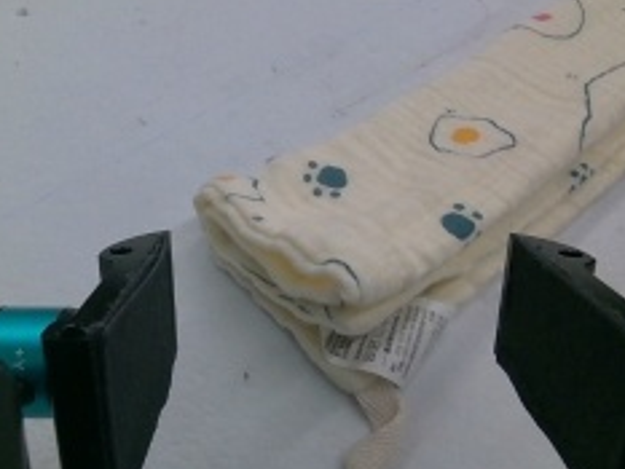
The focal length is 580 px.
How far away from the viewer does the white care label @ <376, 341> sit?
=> 17.1 cm
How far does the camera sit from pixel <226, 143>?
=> 23.1 cm
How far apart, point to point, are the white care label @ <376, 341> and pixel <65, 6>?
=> 22.8 cm
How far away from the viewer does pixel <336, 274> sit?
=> 15.1 cm
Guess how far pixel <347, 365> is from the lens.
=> 16.7 cm
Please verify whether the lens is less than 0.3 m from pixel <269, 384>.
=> yes
